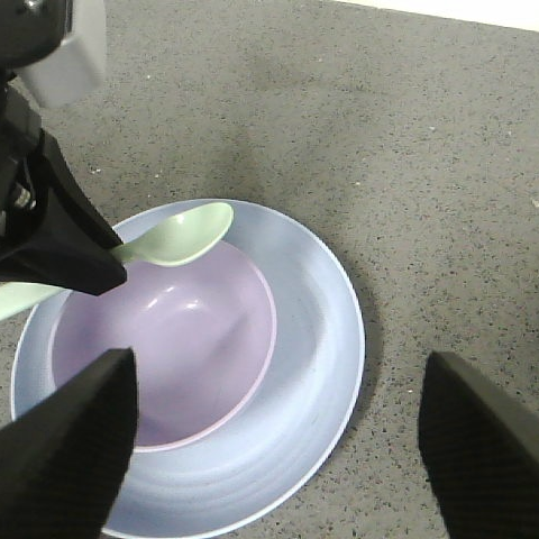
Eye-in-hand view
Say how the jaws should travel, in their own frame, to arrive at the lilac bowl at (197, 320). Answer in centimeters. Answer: left: 6 cm, down: 11 cm, forward: 23 cm
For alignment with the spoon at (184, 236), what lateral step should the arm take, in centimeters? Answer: left: 5 cm
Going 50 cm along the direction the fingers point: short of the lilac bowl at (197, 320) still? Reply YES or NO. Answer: NO
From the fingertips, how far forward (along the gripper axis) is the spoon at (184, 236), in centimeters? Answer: about 17 cm
